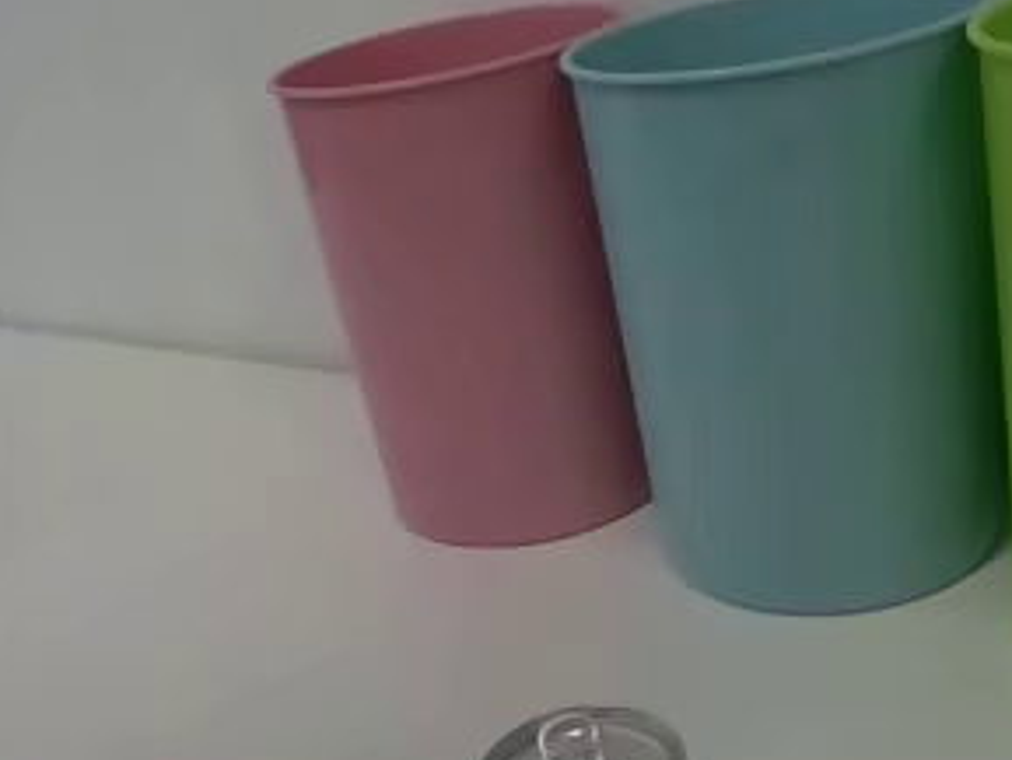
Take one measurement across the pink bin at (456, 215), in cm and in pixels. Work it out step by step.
True span ~ 26.0 cm
Opposite edges: (439, 22), (542, 537)
Apparent span = sqrt((542 - 439)**2 + (537 - 22)**2) = 525 px
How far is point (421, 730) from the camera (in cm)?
53.7
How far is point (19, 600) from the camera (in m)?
0.698
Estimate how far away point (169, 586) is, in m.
0.680
